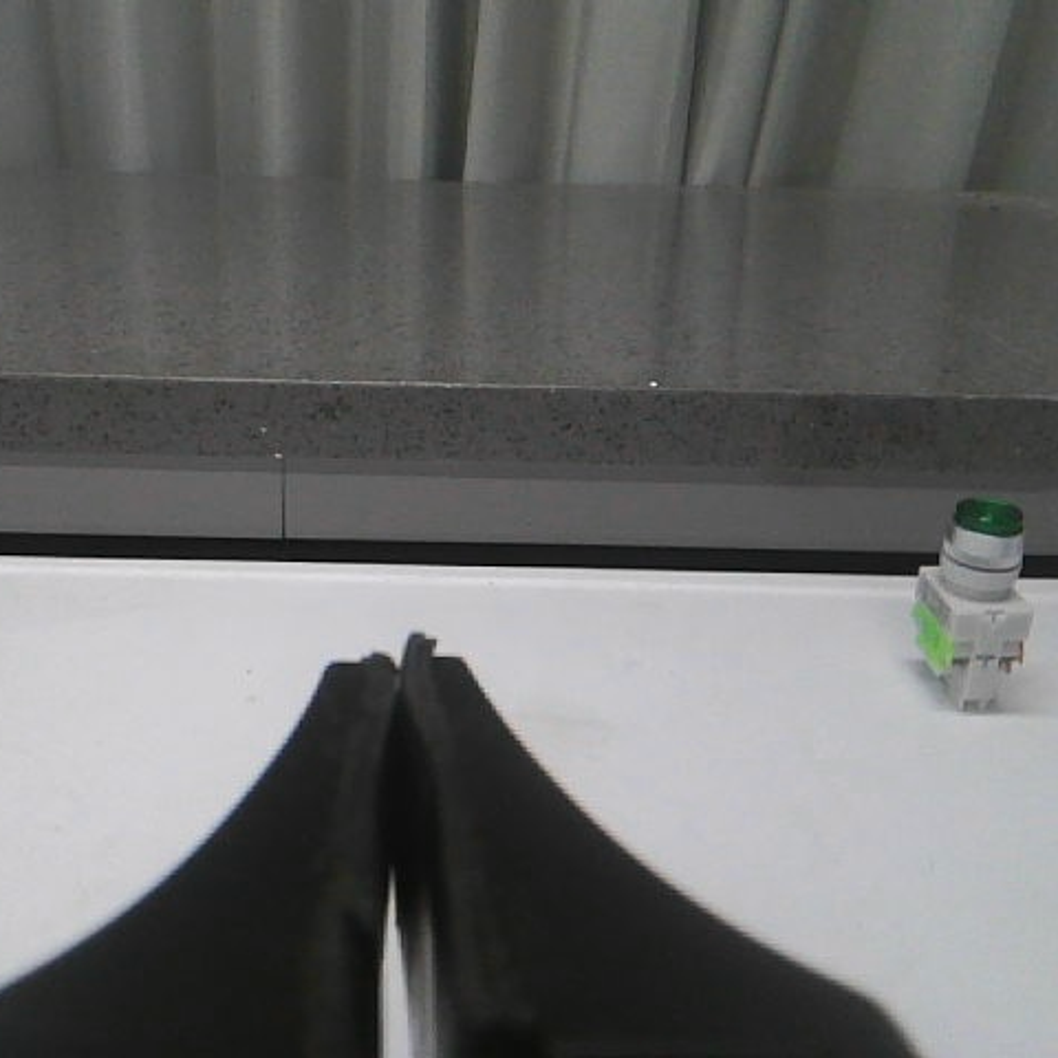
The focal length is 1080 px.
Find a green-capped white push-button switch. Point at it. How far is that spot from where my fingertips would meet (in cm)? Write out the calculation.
Where the fingertips would meet: pixel (387, 793), depth ≈ 11.6 cm
Green-capped white push-button switch: pixel (977, 633), depth ≈ 42.1 cm
Ahead = object depth − fingertip depth = 42.1 − 11.6 = 30.5 cm
Right of the fingertips ≈ 22.5 cm
Down from the fingertips ≈ 2.4 cm
Total distance = √(ahead² + right² + down²) = √(30.5² + 22.5² + 2.4²) = 38.0 cm
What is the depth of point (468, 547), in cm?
53.9
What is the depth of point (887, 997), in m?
0.312
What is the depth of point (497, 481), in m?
0.519
